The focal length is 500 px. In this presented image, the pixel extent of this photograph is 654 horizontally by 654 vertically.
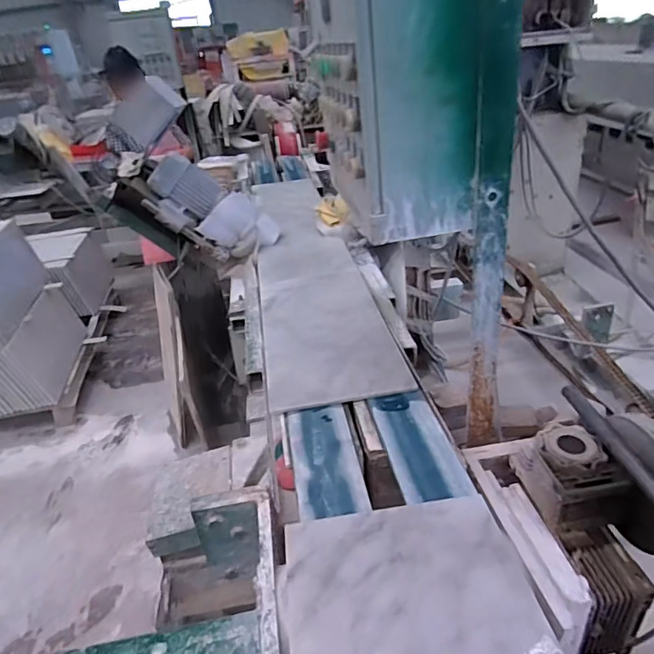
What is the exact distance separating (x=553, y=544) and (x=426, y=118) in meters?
0.623

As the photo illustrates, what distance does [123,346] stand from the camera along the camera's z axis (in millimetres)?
2623

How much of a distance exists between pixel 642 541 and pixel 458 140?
64.1 centimetres

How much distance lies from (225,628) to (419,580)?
1.005 ft

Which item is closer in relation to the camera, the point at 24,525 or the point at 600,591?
the point at 600,591

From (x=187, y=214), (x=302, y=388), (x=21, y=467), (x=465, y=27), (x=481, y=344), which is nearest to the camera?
(x=465, y=27)

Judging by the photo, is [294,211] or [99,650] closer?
[99,650]

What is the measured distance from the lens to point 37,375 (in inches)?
77.00

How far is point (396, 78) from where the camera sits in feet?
2.049

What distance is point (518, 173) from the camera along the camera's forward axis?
258.4cm

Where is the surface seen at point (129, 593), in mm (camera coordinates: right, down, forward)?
(-585, 789, 1475)

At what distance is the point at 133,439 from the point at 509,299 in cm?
188.3

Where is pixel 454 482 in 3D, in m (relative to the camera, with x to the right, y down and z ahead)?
(0.206, 0.251, 0.805)

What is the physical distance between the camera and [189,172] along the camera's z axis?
1.628 meters

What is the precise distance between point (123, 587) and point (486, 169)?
1528mm

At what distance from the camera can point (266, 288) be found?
4.828 ft

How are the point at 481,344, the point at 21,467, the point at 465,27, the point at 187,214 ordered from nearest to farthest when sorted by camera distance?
the point at 465,27, the point at 481,344, the point at 187,214, the point at 21,467

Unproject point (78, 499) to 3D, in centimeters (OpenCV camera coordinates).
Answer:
(-90.2, 62.5, 181.2)

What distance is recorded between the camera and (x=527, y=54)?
2314 mm

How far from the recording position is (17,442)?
2.061 meters

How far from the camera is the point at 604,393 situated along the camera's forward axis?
207.6cm

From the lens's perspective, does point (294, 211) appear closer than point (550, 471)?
No

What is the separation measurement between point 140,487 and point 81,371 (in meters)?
0.701
